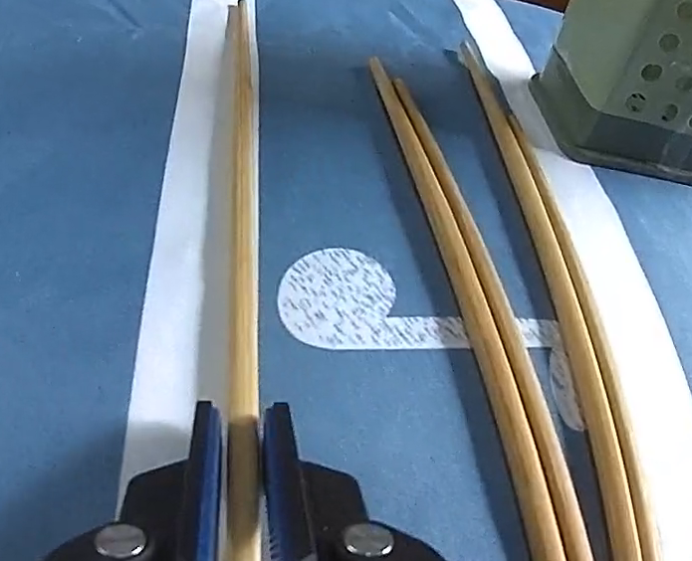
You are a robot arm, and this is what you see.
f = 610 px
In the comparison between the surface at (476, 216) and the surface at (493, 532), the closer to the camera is the surface at (493, 532).
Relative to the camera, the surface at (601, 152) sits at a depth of 23 cm.
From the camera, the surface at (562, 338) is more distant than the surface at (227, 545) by 6 cm.
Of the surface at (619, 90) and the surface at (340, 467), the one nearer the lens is the surface at (340, 467).
